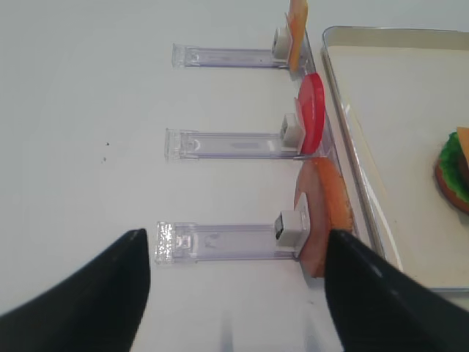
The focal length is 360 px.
Q1. What's the range from the camera to the tray at (344, 139)? Measure in cm. Number only.
A1. 41.7

Q2. is the gripper right of the tray at (344, 139)
(Y/N)
A2. N

